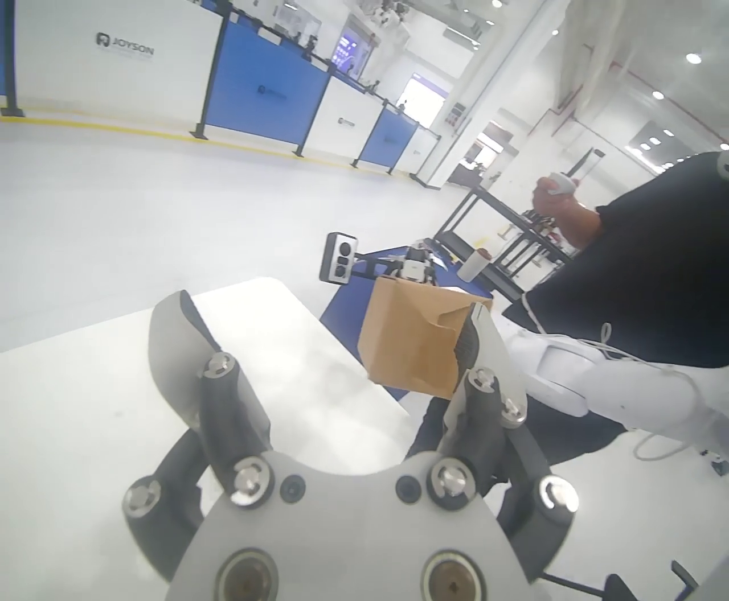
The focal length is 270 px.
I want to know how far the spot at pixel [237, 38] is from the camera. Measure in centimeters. Close to 235.8 centimeters.
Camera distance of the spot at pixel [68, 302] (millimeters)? It's 1121 millimeters away.
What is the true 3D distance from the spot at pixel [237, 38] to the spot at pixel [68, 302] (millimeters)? 2741 millimeters or so.
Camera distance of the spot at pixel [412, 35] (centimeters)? Looks like 533.8 centimeters.
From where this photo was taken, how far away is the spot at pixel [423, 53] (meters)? The depth is 5.405 meters.
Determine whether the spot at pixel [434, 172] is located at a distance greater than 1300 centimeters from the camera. nope
